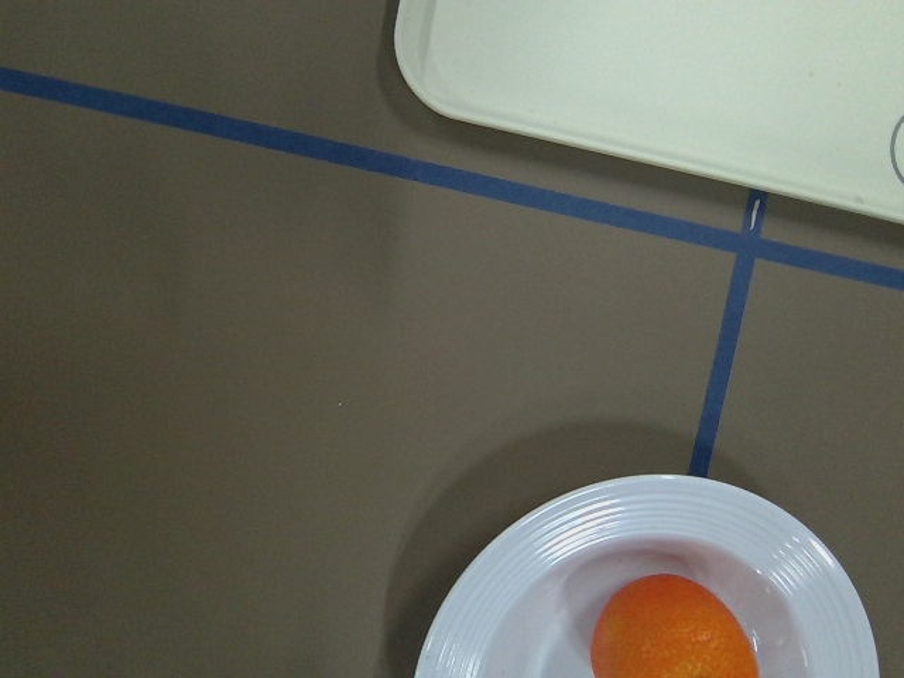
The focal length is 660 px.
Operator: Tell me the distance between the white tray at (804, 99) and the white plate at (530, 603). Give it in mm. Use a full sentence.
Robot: Taking depth into account, the white tray at (804, 99) and the white plate at (530, 603) are 280 mm apart.
